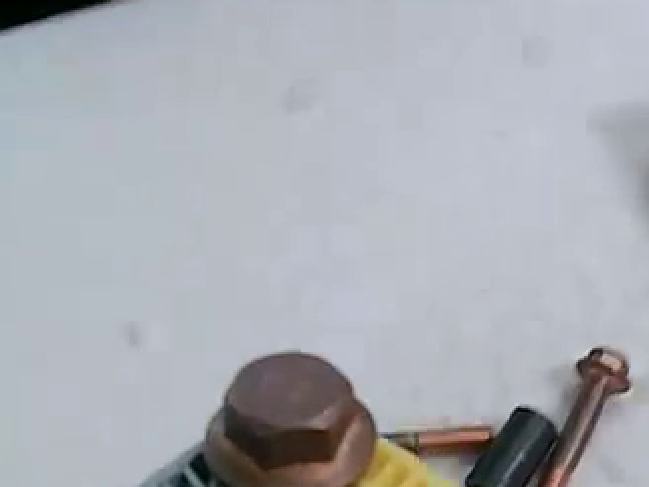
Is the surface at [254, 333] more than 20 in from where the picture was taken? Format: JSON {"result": false}
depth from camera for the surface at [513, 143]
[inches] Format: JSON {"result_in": 14.8}
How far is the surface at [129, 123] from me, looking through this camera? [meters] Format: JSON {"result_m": 0.409}
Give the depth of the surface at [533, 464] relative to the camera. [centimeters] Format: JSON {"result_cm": 28.7}
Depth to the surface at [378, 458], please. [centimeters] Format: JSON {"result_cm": 11.4}
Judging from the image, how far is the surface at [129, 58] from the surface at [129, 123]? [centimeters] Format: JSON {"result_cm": 4.4}
